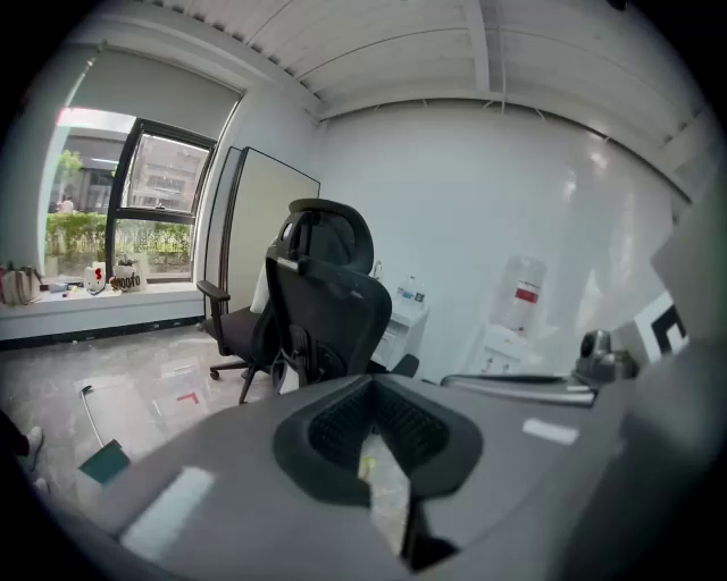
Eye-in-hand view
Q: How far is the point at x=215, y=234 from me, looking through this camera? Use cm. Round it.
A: 103 cm.
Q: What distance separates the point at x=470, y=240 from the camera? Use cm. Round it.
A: 103 cm.
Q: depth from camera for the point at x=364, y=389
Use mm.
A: 92 mm.
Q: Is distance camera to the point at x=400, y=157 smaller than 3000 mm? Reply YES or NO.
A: YES.
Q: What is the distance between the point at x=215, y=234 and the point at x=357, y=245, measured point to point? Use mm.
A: 1346 mm.
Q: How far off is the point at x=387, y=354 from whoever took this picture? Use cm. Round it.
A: 96 cm.
